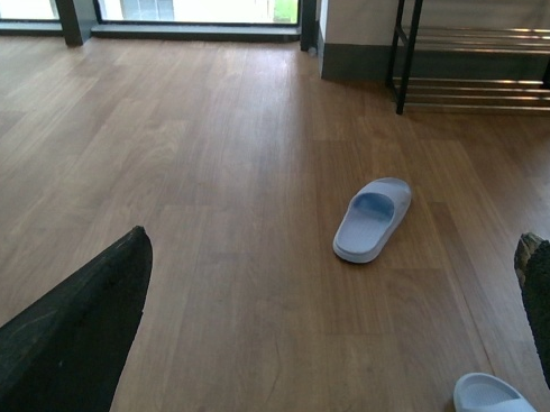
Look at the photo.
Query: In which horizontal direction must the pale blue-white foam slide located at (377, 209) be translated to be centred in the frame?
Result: Left
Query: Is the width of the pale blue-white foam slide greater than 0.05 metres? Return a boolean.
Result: True
